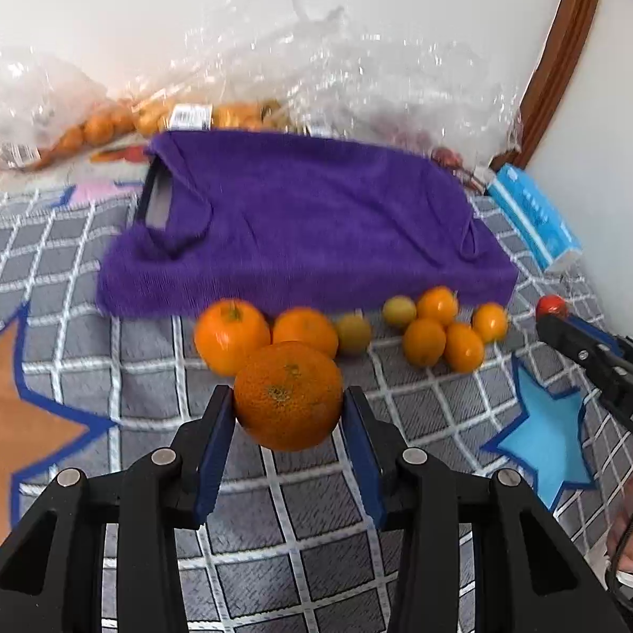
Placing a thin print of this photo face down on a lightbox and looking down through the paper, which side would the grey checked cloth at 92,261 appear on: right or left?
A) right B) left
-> A)
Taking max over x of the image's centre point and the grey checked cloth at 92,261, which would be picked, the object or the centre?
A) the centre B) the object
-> A)
